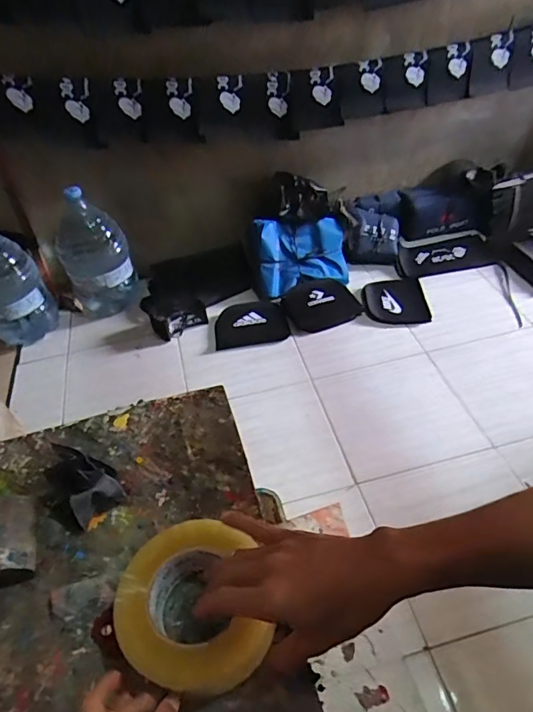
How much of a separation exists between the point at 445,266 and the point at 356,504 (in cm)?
104.4

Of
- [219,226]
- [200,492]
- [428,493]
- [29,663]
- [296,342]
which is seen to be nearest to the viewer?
[29,663]

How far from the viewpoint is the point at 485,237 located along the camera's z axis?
6.134ft

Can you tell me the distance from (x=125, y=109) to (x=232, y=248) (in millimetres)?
617

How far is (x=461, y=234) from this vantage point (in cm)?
188.0

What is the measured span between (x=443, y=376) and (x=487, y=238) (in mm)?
797

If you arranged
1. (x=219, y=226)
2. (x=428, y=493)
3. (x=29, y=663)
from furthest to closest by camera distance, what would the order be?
(x=219, y=226)
(x=428, y=493)
(x=29, y=663)

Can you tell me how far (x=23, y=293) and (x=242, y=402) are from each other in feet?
2.779

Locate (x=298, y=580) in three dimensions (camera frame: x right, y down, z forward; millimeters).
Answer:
(23, 166, 336)

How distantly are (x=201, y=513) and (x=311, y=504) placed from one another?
28.71 inches

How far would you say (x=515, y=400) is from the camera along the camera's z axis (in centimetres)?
134.2

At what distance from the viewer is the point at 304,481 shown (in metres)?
1.215

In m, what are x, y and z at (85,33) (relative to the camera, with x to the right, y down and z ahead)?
(-0.508, -0.901, 1.341)

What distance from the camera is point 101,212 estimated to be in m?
1.672

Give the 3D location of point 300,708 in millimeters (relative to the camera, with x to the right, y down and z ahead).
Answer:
(28, 287, 368)

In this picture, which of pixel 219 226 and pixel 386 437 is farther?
pixel 219 226

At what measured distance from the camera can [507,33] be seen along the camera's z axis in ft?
4.966

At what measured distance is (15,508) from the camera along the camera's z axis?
18.93 inches

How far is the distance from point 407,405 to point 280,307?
23.50 inches

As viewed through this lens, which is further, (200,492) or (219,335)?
(219,335)

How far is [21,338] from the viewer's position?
5.523 ft

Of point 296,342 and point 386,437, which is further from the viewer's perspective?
point 296,342

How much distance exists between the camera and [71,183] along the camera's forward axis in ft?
5.265
